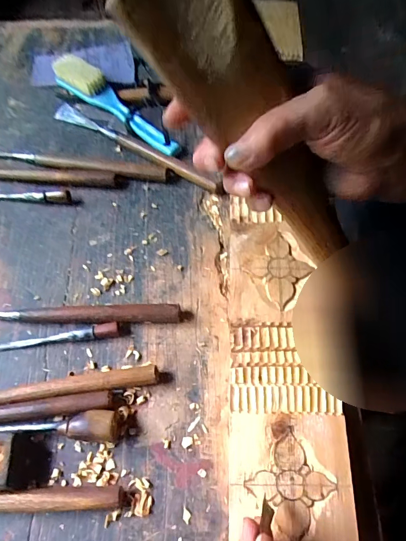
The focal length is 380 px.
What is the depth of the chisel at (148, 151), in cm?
48.9
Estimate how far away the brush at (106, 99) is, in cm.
50.2
